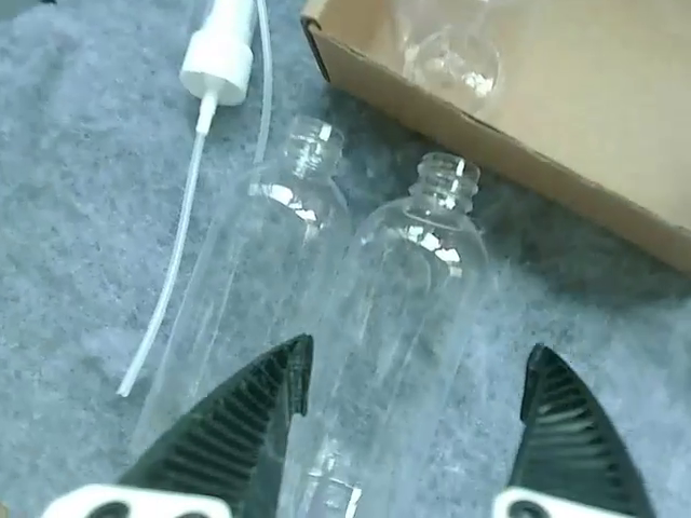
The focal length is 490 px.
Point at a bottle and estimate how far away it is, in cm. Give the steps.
Location: (414, 270)
Edges: (322, 321), (457, 366)
Span in the image = √((457 - 322)² + (366 - 321)²) = 142 px
Real span ≈ 4.8 cm
Distance from the camera = focal length × real span / span in the image = 490 × 4.8 / 142 = 16.6 cm
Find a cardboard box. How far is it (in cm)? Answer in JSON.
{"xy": [584, 126], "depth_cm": 16.2}
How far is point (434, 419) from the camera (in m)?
0.159
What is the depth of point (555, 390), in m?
0.103
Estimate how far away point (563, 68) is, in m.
0.165
